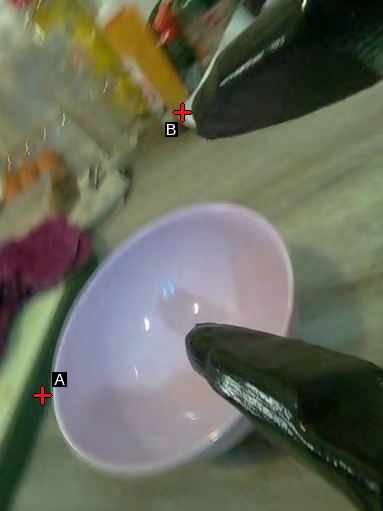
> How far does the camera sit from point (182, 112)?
roughly 41.5 centimeters
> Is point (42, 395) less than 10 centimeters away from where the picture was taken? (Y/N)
N
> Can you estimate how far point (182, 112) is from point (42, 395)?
roughly 34.9 centimeters
